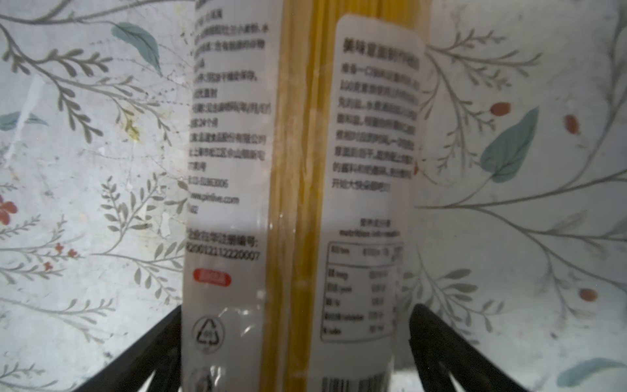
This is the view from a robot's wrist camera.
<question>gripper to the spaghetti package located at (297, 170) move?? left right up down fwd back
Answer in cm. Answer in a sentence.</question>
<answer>To land the fingertips on the spaghetti package located at (297, 170), translate the gripper 0.0cm to the left, 6.2cm up and 0.3cm forward.</answer>
